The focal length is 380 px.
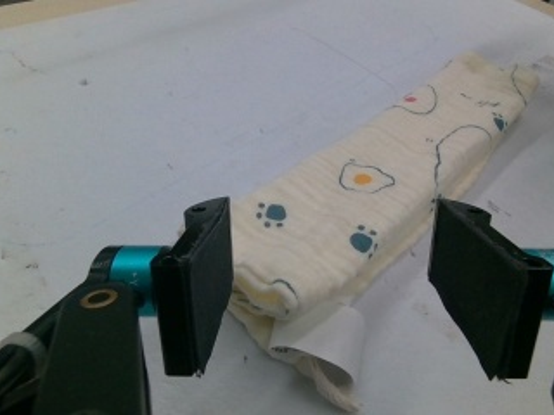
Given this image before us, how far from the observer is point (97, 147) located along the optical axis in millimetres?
228

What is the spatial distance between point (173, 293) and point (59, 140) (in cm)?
19.8

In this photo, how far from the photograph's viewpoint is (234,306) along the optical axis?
16.7cm

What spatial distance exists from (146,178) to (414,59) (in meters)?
0.27

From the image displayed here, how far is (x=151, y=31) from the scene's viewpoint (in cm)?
31.9

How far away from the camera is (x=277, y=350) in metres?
0.15

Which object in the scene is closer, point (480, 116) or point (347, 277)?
point (347, 277)

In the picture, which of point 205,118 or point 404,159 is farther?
point 205,118

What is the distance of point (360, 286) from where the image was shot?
0.589 ft

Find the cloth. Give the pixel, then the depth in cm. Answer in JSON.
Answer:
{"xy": [362, 215], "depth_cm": 18.0}

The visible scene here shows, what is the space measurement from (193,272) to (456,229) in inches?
2.41

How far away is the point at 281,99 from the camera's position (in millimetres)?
280

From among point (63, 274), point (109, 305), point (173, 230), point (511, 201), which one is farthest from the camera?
point (511, 201)

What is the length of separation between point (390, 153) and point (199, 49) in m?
0.19

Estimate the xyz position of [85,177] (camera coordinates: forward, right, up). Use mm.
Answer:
(213, -106, 17)

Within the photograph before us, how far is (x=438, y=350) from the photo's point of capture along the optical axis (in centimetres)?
17.0

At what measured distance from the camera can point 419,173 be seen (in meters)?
0.20

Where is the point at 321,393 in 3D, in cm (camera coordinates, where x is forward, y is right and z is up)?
(15.3, 1.8, -7.6)
